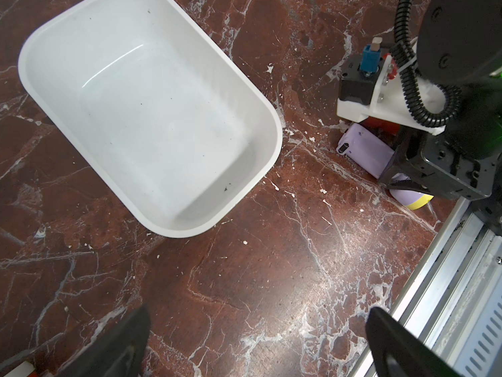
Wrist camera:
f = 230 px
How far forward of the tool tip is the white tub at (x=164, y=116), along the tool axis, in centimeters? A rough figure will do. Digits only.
23
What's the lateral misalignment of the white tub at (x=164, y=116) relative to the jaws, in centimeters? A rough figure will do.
left: 12
